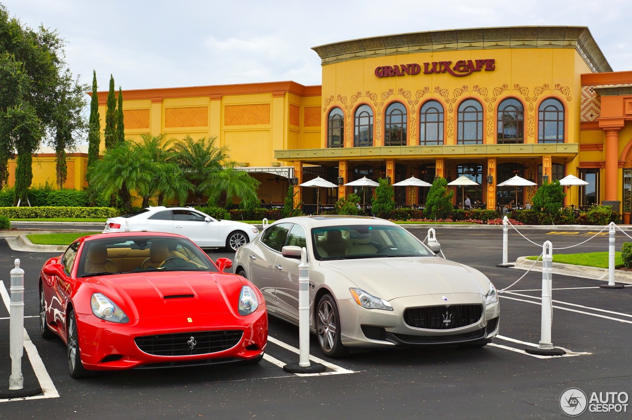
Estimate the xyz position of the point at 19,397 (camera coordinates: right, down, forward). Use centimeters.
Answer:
(-245, 155, 556)

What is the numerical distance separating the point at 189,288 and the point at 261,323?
0.77 metres

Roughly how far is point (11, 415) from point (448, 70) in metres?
40.4

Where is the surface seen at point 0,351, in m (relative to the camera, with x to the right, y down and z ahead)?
(-3.47, 1.55, 7.40)

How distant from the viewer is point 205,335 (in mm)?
6078

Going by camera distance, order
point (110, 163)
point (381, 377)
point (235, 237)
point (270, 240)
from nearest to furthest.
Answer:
point (381, 377)
point (270, 240)
point (235, 237)
point (110, 163)

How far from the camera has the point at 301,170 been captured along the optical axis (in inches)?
1736

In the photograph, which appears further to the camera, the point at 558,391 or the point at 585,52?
the point at 585,52

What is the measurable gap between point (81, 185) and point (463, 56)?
99.4 ft

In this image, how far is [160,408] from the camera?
534cm

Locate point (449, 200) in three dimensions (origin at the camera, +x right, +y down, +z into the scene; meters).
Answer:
(7.27, -0.54, 36.72)

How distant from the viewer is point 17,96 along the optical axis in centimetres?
2623

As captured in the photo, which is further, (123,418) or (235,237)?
(235,237)

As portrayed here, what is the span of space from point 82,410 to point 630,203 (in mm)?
41213

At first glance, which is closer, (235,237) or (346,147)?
(235,237)

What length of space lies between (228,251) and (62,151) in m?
14.3

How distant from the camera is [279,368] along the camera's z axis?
668cm

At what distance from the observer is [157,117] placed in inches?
2067

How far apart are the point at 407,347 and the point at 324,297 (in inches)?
43.8

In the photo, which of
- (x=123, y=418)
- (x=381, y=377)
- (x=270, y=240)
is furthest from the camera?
(x=270, y=240)

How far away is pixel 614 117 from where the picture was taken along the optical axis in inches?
1583

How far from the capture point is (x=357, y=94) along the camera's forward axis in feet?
149

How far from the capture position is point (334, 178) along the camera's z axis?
48.0 meters
